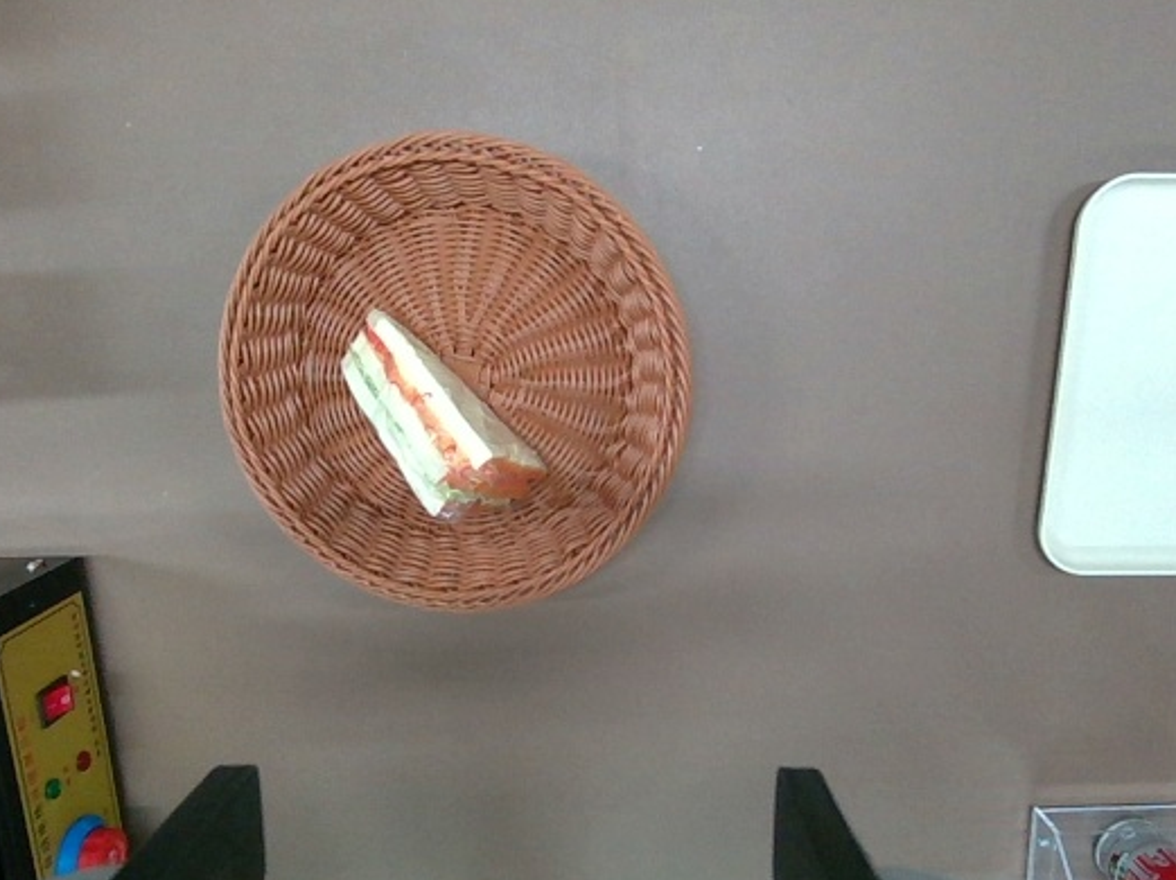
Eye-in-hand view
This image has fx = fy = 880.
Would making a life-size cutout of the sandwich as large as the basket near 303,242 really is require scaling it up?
yes

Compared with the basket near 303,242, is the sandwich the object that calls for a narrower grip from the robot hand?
yes

